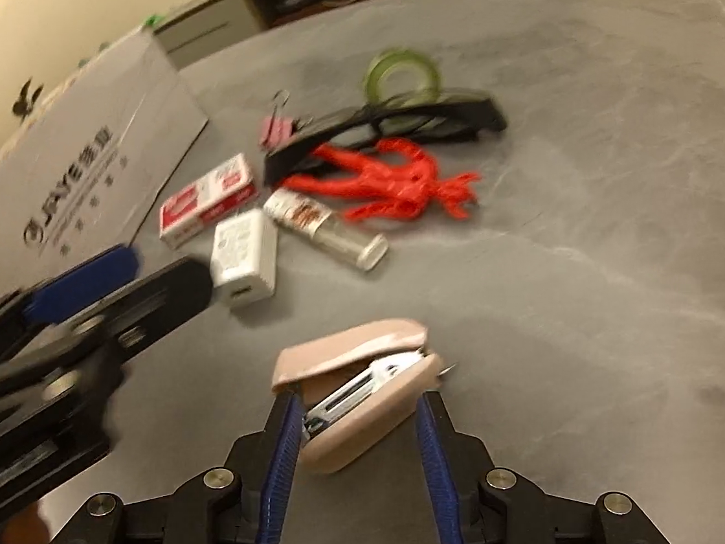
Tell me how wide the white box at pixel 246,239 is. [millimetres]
roughly 33 millimetres
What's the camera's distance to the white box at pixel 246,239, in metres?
roughly 0.191 metres
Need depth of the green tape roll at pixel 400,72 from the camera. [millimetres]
roughly 215 millimetres
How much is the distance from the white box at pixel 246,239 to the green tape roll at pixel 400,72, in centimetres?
roughly 13.8 centimetres
